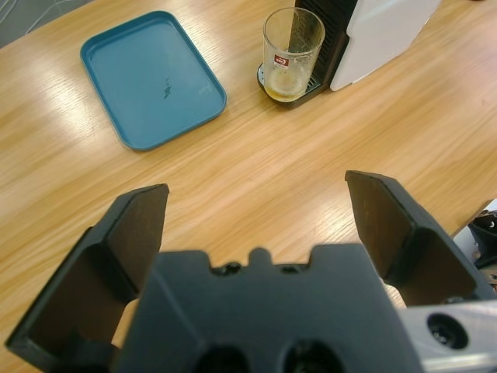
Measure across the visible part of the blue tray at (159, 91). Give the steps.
Real size ~ 17.2 cm
Edges: (103, 102), (199, 54)
Apparent size = sqrt((199 - 103)**2 + (102 - 54)**2) = 107 px
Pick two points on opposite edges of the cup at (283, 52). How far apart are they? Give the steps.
Real size ~ 6.6 cm
Edges: (264, 45), (315, 63)
Apparent size = sqrt((315 - 264)**2 + (63 - 45)**2) = 54 px
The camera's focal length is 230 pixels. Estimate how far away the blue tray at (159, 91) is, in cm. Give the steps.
Depth = focal length * real size / apparent size = 230 * 17.2 / 107 = 37.0 cm
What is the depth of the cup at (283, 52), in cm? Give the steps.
Depth = focal length * real size / apparent size = 230 * 6.6 / 54 = 28.1 cm
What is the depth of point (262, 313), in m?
0.046
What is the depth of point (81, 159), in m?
0.336
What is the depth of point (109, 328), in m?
0.076
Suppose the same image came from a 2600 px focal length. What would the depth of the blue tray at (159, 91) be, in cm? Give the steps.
Depth = focal length * real size / apparent size = 2600 * 17.2 / 107 = 417.9 cm
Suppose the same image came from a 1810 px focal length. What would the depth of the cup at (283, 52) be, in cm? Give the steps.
Depth = focal length * real size / apparent size = 1810 * 6.6 / 54 = 221.2 cm
